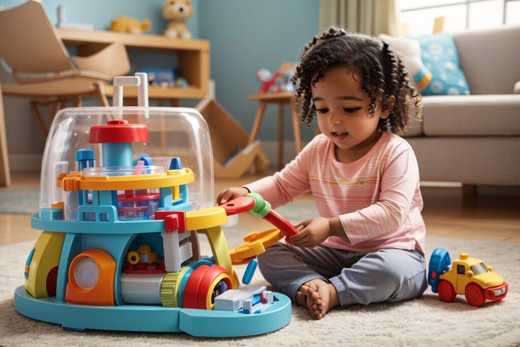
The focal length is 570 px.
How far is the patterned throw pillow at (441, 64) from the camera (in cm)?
268.4
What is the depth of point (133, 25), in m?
4.016
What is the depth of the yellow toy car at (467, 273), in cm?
101.2
